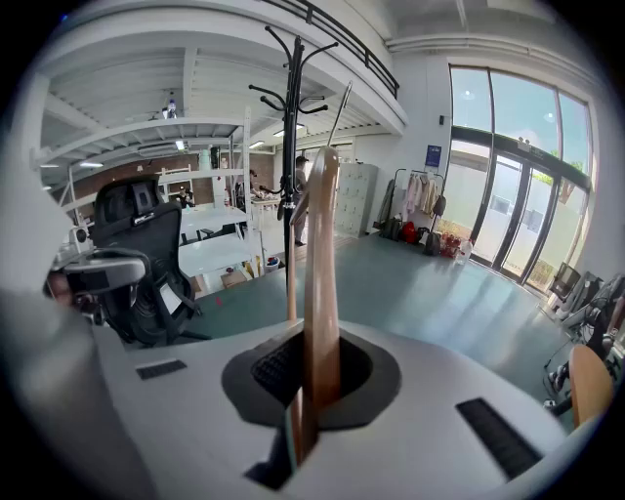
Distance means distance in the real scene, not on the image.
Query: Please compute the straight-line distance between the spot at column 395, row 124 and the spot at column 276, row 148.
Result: approximately 444.5 centimetres
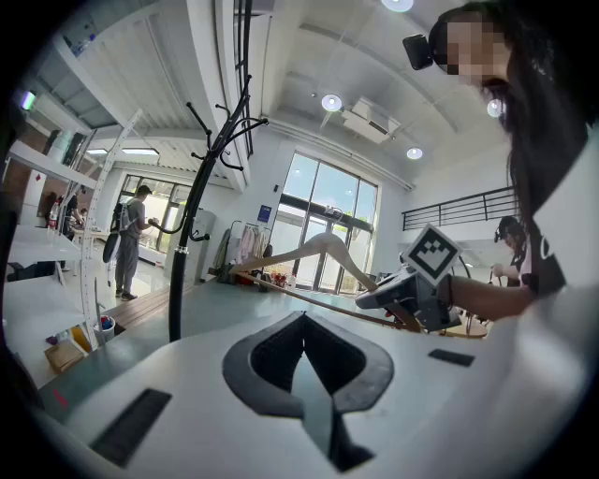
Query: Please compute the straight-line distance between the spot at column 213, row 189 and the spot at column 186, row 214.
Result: approximately 398.6 centimetres
